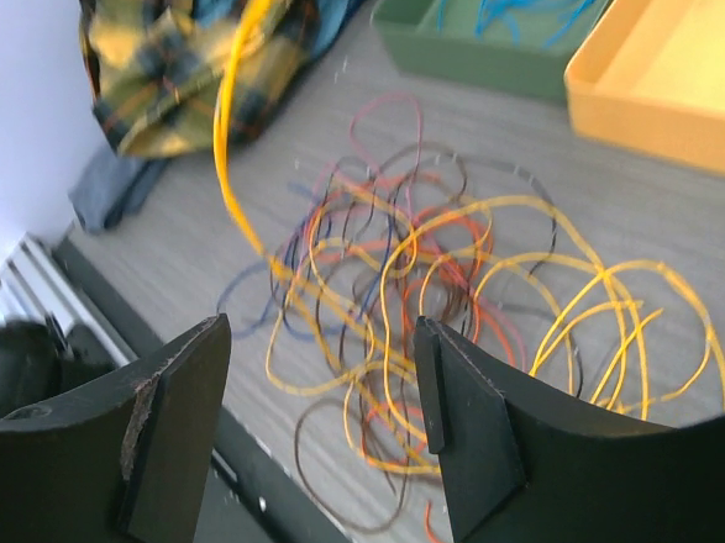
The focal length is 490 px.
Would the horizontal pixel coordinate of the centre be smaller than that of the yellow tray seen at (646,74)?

yes

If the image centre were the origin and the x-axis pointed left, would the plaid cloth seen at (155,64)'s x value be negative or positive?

positive

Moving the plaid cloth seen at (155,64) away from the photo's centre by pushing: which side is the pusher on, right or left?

right

